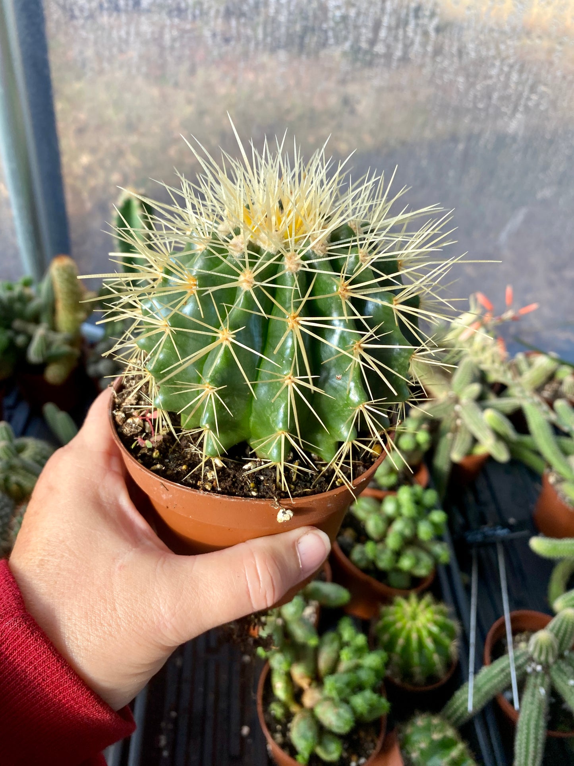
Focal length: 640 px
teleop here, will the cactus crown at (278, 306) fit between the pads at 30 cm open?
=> yes
